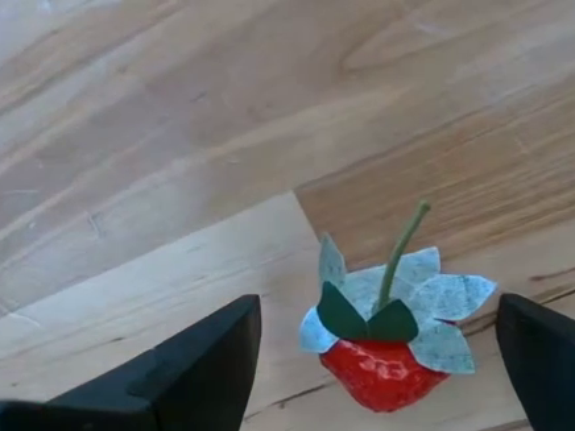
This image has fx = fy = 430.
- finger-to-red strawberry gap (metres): 0.020
